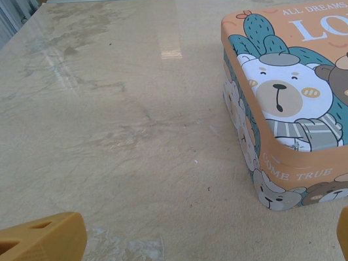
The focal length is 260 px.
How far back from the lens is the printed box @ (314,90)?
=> About 13.3 cm.
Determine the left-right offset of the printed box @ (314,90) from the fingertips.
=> 5.5 cm right.
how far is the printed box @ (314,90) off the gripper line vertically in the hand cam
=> 3.1 cm up.
